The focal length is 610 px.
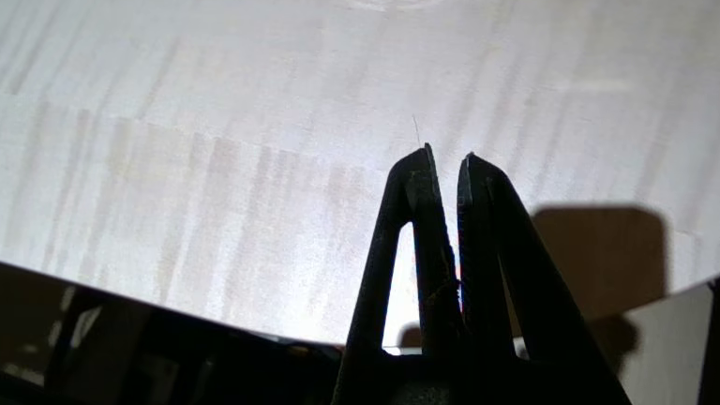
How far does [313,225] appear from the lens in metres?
0.264

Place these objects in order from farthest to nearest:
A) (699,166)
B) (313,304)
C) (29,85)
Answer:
(29,85) > (313,304) > (699,166)

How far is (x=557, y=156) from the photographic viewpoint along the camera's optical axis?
0.240 metres

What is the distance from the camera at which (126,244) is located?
0.929 feet

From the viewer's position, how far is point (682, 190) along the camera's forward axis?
0.732ft

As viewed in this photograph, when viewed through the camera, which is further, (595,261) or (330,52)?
(330,52)

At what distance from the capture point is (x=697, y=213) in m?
0.220

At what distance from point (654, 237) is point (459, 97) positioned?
9.7cm

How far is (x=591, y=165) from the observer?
23.6 centimetres

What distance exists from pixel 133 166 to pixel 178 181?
0.081ft

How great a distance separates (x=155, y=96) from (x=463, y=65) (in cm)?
14.6

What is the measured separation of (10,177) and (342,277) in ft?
0.570

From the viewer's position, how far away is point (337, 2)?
0.280 metres

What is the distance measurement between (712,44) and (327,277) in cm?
18.2

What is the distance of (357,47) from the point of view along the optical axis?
10.78 inches

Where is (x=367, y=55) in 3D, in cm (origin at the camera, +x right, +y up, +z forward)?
(0.4, 6.6, 27.2)

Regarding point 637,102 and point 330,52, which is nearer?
point 637,102

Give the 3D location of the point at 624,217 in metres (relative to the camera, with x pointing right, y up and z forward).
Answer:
(0.104, -0.006, 0.229)

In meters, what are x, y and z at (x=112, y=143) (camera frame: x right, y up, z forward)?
(-0.116, 0.028, 0.295)

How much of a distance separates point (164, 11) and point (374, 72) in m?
0.113

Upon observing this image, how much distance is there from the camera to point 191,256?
0.900ft

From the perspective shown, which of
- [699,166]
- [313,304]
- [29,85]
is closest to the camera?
[699,166]

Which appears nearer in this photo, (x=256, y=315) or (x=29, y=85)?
(x=256, y=315)
